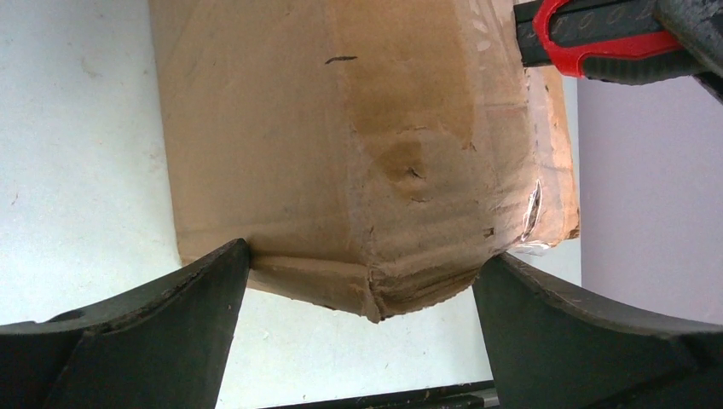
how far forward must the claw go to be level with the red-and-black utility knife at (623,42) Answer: 0.5 in
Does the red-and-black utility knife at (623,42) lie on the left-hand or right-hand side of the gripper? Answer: right
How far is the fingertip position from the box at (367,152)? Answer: 2.6 in
